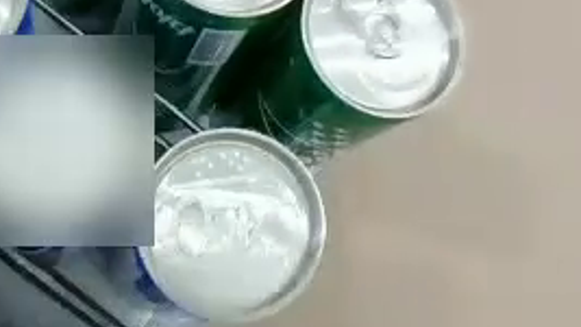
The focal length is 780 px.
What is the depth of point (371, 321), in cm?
36.4
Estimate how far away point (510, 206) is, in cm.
37.8
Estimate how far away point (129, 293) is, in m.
0.337
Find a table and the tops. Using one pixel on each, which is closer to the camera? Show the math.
Table: at (523, 18), depth ≈ 38.4 cm
Tops: at (238, 223), depth ≈ 21.0 cm
Compare the depths: 21.0 < 38.4
Closer to the camera: tops
